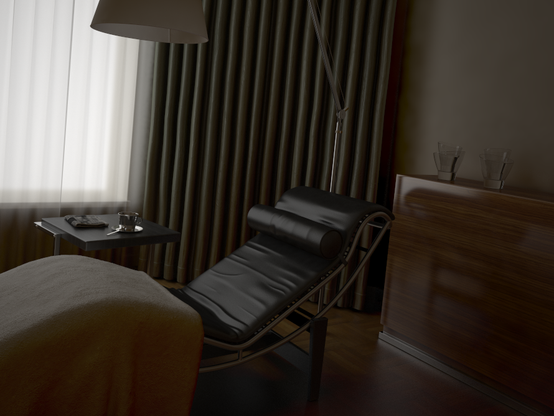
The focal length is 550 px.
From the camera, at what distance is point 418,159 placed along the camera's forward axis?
3.35m

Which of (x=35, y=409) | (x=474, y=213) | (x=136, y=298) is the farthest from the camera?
(x=474, y=213)

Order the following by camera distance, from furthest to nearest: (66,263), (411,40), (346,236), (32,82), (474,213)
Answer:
(411,40)
(32,82)
(474,213)
(346,236)
(66,263)

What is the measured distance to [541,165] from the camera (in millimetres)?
2739

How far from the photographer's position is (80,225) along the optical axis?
104 inches

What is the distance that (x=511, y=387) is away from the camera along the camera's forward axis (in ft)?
8.02

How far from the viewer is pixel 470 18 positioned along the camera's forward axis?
302 cm

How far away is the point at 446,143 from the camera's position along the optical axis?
2895mm

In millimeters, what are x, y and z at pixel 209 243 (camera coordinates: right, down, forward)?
(-442, 231, 3622)

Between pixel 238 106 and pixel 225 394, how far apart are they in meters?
1.79

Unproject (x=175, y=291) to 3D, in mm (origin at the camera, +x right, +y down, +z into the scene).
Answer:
(-445, 365, 2453)

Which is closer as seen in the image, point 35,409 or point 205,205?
point 35,409

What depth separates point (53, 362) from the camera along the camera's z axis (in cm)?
167

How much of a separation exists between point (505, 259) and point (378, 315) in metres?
1.15

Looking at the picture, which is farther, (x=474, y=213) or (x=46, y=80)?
(x=46, y=80)

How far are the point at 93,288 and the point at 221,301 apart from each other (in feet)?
2.09

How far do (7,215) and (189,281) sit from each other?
3.93 feet

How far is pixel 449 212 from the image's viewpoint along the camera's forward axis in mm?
2663

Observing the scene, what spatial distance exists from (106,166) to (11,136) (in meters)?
0.61

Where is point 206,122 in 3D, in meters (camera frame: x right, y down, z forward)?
(-0.45, -0.54, 3.48)

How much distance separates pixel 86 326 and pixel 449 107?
7.67ft

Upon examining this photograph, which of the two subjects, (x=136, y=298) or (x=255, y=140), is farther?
(x=255, y=140)

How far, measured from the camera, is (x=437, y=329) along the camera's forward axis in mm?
2749
